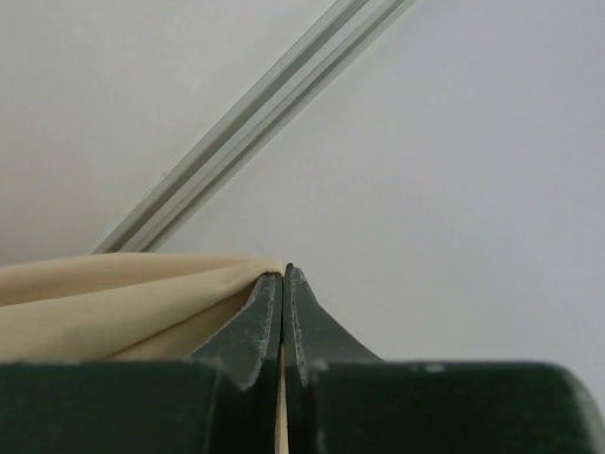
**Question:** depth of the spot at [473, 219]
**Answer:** 333 millimetres.

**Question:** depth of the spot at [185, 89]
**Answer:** 319 millimetres.

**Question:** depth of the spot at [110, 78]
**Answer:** 289 millimetres.

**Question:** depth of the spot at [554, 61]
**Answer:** 312 millimetres.

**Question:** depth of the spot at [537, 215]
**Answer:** 326 millimetres.

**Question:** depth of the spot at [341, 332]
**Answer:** 93 millimetres.

